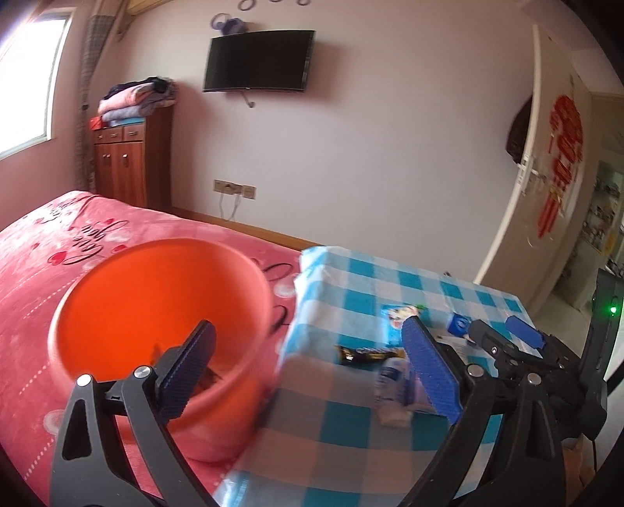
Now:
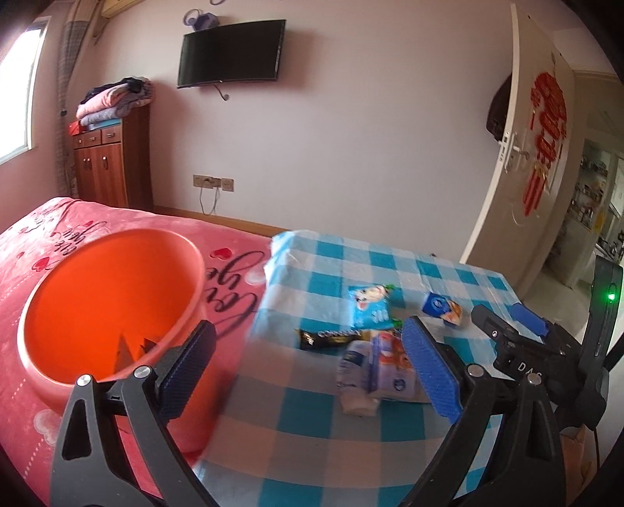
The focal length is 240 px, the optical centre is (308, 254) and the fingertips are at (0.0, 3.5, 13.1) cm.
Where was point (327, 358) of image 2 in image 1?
[365, 373]
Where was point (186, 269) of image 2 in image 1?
[223, 280]
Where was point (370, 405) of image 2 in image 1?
[405, 417]
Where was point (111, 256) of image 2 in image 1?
[148, 264]
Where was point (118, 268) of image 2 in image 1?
[157, 277]
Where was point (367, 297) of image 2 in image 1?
[400, 316]
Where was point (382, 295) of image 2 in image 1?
[413, 315]
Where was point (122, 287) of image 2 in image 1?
[159, 296]
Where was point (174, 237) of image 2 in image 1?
[214, 249]
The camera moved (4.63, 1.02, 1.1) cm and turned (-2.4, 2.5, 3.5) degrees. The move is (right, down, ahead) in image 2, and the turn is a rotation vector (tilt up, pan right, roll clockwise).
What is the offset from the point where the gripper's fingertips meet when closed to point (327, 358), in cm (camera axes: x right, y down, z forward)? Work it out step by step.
In image 1: (365, 373)
Lens distortion: too large to triangulate
Depth by eye ~ 28.2 cm
Right of the camera ~ 2.4 cm
Down from the camera ~ 13.1 cm
From the fingertips = (right, down, depth) - fingertips = (2.4, 13.1, 28.2) - (0.0, 3.5, 13.1) = (2.4, 9.6, 15.1) cm
Between the fingers? no
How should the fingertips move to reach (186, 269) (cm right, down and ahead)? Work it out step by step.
In image 1: (223, 280)
Lens distortion: too large to triangulate
Depth by eye ~ 23.3 cm
Right of the camera ~ -13.0 cm
Down from the camera ~ 1.6 cm
From the fingertips = (right, down, depth) - fingertips = (-13.0, 1.6, 23.3) - (0.0, 3.5, 13.1) = (-13.0, -1.9, 10.2) cm
Between the fingers? no
